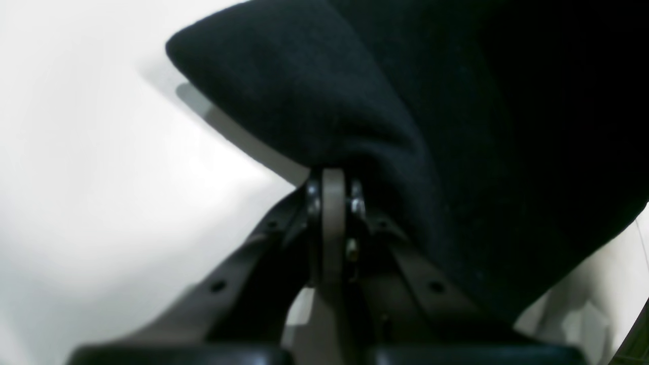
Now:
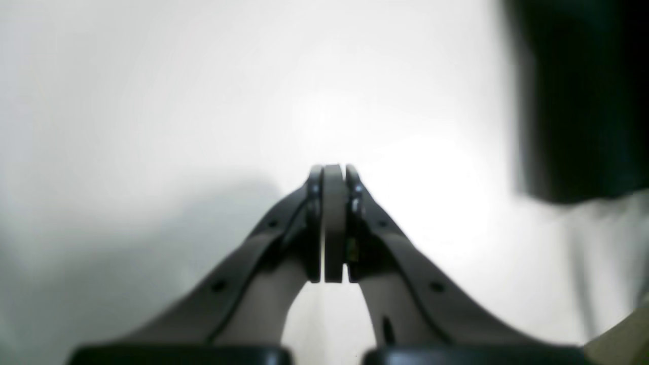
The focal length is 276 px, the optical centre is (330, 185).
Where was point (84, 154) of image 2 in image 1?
out of view
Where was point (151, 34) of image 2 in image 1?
out of view
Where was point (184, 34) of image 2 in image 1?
out of view
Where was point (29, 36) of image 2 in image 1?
out of view
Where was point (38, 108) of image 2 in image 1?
out of view
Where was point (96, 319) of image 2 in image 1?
out of view
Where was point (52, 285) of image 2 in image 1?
out of view
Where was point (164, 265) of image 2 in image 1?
out of view
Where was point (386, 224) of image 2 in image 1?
on the gripper
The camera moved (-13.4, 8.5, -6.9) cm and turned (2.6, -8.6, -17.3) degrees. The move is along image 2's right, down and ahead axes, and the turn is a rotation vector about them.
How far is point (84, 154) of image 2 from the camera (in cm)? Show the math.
In image 1: out of view, so can't triangulate
Estimated depth ≈ 13.4 cm
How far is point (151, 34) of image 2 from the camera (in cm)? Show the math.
In image 1: out of view, so can't triangulate
Estimated depth ≈ 14.1 cm
